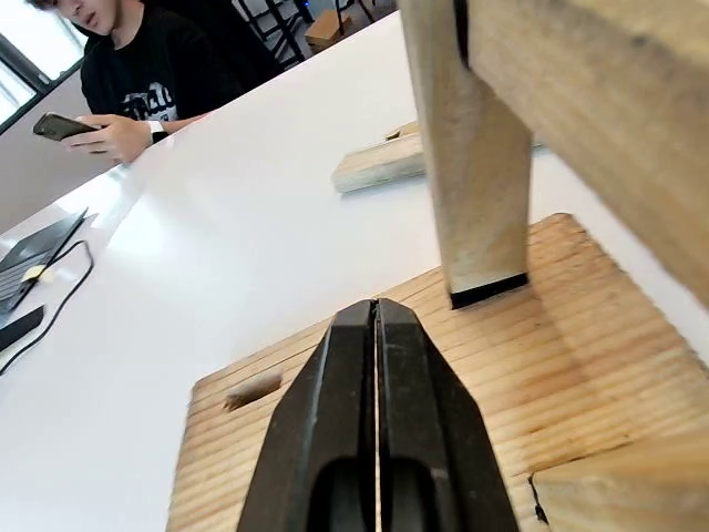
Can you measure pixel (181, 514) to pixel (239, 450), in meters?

0.039

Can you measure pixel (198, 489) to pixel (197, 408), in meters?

0.044

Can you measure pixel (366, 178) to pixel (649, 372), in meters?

0.214

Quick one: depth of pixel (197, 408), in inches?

7.6

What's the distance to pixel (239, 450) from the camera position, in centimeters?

16.3

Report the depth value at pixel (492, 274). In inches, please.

5.7

